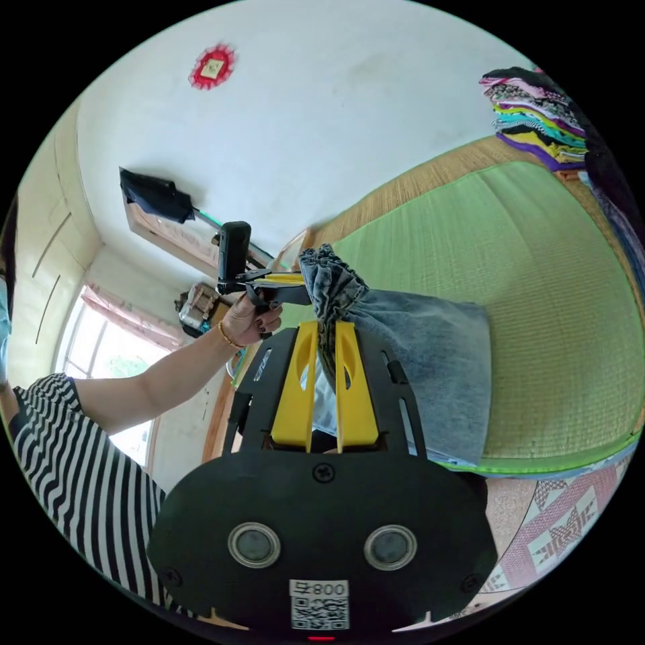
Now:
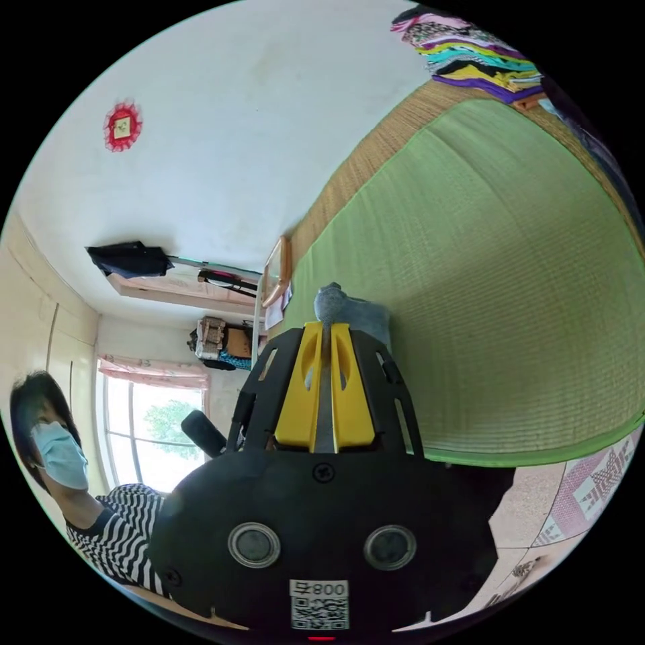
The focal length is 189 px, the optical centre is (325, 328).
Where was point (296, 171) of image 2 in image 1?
[347, 172]
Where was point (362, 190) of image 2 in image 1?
[403, 206]
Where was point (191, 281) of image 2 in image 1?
[203, 241]
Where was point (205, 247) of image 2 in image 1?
[231, 211]
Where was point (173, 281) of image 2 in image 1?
[186, 234]
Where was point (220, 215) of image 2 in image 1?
[259, 185]
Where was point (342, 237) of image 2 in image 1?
[371, 240]
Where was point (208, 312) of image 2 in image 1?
[206, 279]
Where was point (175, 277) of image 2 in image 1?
[190, 232]
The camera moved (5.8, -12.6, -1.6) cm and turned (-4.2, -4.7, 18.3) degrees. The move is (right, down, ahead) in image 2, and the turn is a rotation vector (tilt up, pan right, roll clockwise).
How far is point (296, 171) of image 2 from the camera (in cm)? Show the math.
Match in image 1: (347, 172)
Lens distortion: too large to triangulate
Depth by eye ≈ 92.9 cm
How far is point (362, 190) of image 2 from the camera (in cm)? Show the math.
Match in image 1: (403, 206)
Lens distortion: too large to triangulate
Depth by eye ≈ 71.4 cm
